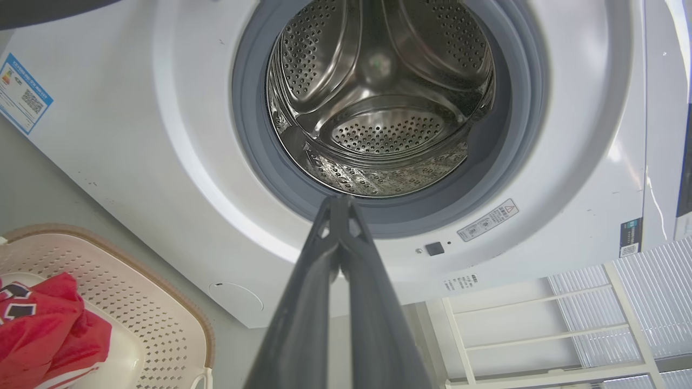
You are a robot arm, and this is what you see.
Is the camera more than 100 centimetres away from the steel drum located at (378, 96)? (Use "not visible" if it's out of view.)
no

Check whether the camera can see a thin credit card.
no

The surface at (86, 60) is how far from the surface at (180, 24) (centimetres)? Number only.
12.5

